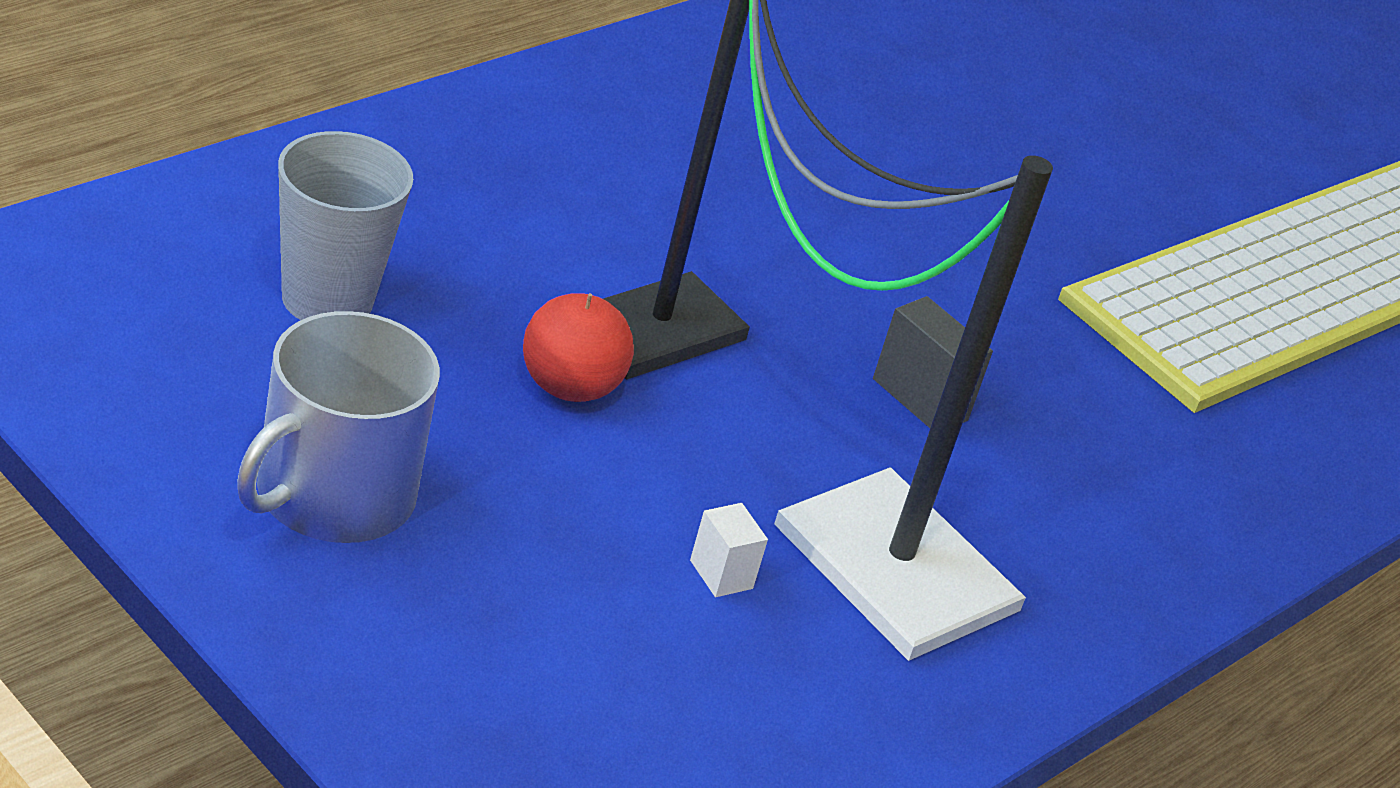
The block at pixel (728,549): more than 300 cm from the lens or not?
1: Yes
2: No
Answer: 2
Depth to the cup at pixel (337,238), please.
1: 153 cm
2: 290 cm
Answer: 1
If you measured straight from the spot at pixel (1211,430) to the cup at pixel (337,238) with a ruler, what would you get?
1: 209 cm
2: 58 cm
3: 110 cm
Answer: 2
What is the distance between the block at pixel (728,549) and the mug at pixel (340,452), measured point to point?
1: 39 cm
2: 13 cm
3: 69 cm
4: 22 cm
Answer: 4
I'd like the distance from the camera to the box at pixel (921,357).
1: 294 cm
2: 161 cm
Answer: 2
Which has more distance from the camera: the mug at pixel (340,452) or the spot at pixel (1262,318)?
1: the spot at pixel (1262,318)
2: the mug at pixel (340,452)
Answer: 1
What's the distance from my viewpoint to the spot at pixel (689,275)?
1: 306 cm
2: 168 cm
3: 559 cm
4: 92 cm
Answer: 2
